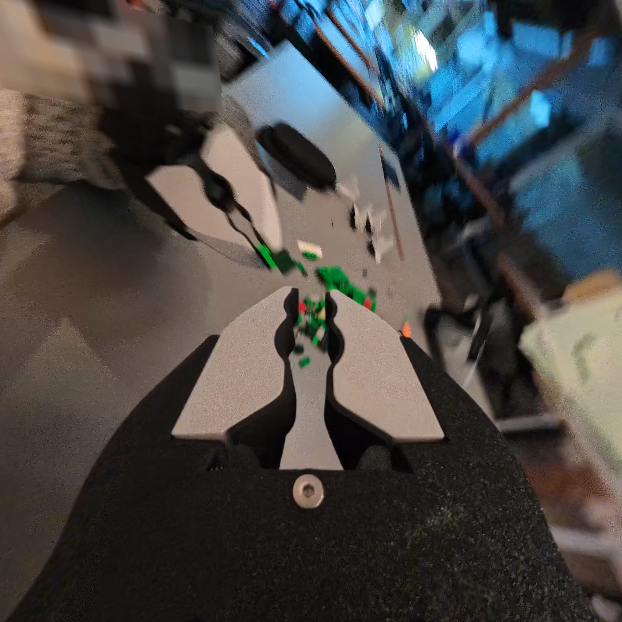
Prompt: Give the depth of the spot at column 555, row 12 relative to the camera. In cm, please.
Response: 336.3

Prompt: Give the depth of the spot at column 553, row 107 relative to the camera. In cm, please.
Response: 482.8

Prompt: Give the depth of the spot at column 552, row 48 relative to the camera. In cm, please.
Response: 382.9

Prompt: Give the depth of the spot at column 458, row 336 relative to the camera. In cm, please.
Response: 53.9

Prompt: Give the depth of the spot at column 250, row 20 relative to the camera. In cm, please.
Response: 289.1

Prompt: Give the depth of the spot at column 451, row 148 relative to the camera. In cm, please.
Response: 303.9

